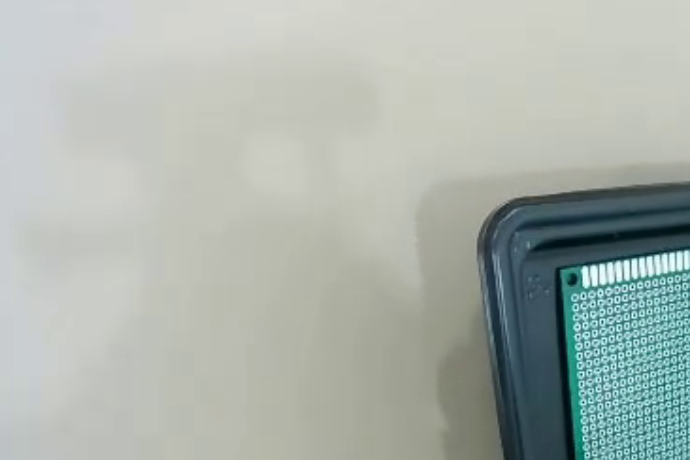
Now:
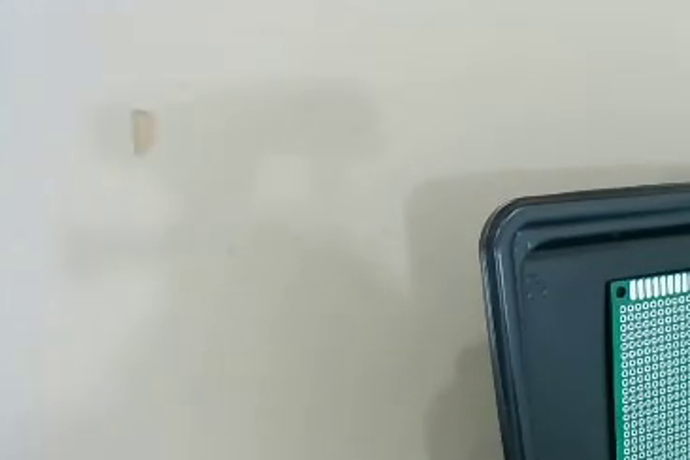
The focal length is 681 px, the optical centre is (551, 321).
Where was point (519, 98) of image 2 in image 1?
out of view
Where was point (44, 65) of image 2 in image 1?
out of view
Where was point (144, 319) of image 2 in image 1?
out of view
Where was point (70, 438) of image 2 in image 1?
out of view
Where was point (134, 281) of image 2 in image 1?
out of view
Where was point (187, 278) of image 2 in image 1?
out of view
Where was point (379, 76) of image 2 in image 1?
out of view
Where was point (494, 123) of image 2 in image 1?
out of view
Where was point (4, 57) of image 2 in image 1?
out of view
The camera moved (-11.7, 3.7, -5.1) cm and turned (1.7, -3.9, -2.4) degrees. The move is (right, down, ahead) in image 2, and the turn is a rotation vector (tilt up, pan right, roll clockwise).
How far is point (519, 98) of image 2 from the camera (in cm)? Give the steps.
In image 1: out of view, so can't triangulate
Estimated depth ≈ 18.4 cm
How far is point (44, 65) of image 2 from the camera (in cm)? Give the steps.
In image 1: out of view, so can't triangulate
Estimated depth ≈ 14.2 cm
